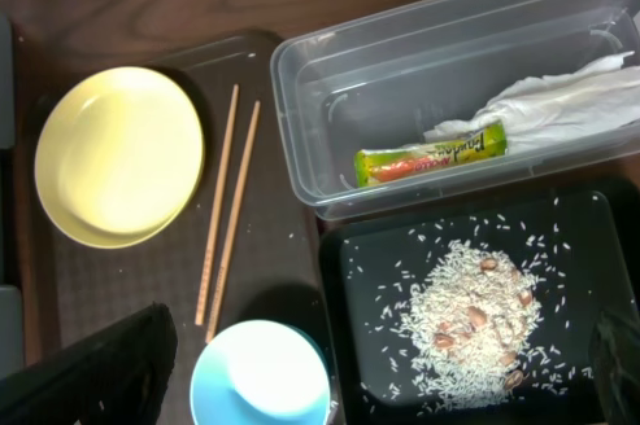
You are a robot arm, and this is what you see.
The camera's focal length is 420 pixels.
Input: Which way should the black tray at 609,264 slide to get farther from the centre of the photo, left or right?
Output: right
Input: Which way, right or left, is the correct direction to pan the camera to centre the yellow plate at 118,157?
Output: left
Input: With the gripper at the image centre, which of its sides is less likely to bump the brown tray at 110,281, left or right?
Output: right
